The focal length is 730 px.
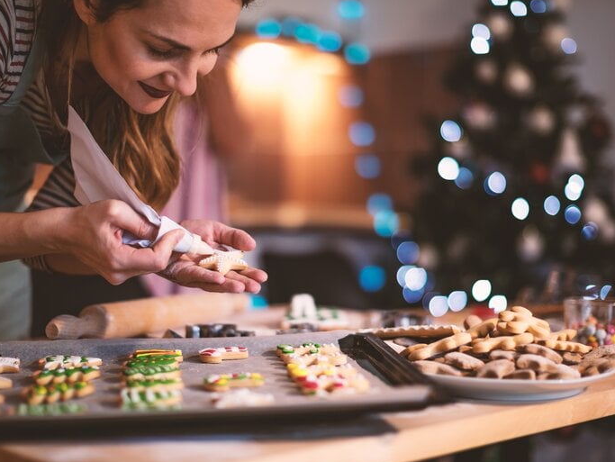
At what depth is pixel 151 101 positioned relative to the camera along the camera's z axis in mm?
1226

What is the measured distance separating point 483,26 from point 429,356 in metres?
3.39

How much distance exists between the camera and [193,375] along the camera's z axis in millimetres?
1017

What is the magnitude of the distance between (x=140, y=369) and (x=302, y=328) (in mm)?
543

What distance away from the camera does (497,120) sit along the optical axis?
13.3 feet

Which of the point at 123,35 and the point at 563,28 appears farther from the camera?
the point at 563,28

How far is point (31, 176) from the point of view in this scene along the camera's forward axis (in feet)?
5.16

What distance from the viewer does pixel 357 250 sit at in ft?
19.0

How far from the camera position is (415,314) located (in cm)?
154

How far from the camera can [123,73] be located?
1.15m

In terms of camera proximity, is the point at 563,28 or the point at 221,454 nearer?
the point at 221,454

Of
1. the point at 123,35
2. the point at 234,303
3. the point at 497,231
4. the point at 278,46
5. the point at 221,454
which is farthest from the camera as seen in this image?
the point at 278,46

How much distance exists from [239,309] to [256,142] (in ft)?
18.3

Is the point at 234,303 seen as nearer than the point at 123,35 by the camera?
No

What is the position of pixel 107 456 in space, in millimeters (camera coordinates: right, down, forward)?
(-205, 231, 747)

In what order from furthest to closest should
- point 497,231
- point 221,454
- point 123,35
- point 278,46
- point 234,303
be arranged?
1. point 278,46
2. point 497,231
3. point 234,303
4. point 123,35
5. point 221,454

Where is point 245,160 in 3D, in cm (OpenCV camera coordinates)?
(-61, -69, 713)

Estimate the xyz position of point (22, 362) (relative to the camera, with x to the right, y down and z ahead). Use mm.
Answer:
(-430, 198, 1093)

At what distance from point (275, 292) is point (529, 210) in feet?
4.79

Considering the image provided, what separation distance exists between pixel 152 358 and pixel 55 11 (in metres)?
0.61

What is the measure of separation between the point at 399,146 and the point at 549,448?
355cm

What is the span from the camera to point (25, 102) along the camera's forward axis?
134 centimetres

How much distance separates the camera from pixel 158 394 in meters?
0.87
